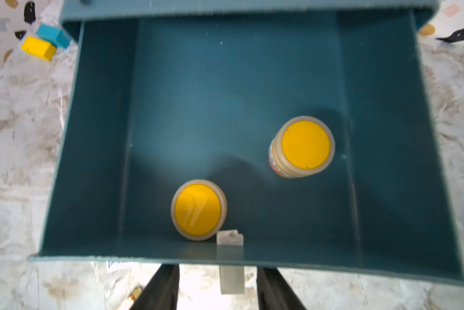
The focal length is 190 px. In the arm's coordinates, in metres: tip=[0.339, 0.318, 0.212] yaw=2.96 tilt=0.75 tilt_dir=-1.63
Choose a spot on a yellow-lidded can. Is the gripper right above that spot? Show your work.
Yellow-lidded can: pixel (302, 145)
Where the gripper would land: (219, 265)
Error right in the picture ~ 0.049 m
Error up in the picture ~ 0.061 m
Picture right, in the arm's axes = (cos(yaw), sin(yaw)) = (cos(2.96), sin(2.96)) = (-0.984, 0.181)
Picture up, in the arm's axes = (-sin(yaw), cos(yaw)) = (-0.181, -0.984)
Move = error right * picture right + error up * picture up = 0.049 * (-0.984, 0.181) + 0.061 * (-0.181, -0.984) = (-0.059, -0.051) m
New position = tip + move = (0.339, 0.318) + (-0.059, -0.051) = (0.280, 0.267) m
Distance to move = sqrt((-0.059)**2 + (-0.051)**2) = 0.078 m
Lined up (within 0.02 m)? 0.078 >= 0.02, so no
